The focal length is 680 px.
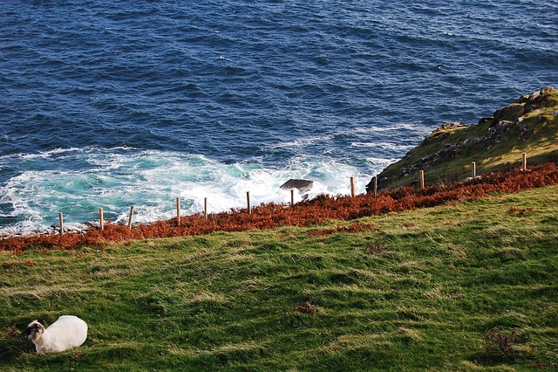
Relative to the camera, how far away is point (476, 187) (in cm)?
4528

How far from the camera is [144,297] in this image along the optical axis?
30.2 metres

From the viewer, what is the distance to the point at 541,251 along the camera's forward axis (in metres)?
31.5

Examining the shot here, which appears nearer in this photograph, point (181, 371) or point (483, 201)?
point (181, 371)

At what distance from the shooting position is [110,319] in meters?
28.9

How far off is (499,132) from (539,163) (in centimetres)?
781

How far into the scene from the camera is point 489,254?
3192cm

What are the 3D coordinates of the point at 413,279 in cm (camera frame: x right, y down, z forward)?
(597, 415, 2995)

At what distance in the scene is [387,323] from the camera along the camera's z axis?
2645 cm

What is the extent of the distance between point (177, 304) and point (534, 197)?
23.4 metres

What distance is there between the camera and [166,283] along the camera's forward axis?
32000 millimetres

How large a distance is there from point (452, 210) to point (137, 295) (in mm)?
20028

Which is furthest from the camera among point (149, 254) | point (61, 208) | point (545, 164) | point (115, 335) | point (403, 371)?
point (61, 208)

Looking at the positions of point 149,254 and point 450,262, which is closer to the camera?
point 450,262

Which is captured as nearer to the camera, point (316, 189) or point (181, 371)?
point (181, 371)

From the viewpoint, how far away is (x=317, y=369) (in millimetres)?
23922

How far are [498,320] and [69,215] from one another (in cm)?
4871

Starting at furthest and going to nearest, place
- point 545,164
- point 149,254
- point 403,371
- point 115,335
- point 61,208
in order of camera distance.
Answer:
point 61,208, point 545,164, point 149,254, point 115,335, point 403,371

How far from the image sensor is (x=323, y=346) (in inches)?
995

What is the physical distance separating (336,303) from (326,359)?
4412 mm

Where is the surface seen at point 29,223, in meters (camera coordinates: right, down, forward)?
(-23.13, 3.51, 62.56)

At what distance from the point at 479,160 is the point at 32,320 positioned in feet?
122

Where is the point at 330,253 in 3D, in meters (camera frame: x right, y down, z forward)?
(2.55, 3.37, 33.75)
